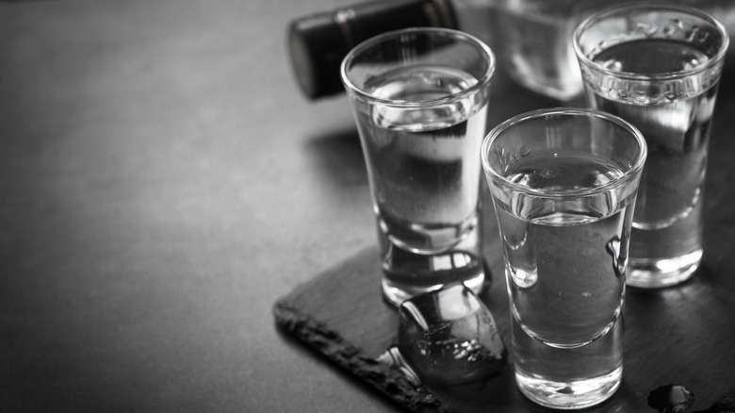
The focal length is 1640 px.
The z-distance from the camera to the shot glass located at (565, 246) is 46.4 centimetres.
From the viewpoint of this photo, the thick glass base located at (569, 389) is 48.8 centimetres away.
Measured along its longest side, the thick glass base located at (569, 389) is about 3.0 centimetres.
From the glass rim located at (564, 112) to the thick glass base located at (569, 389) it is 8.3 centimetres.
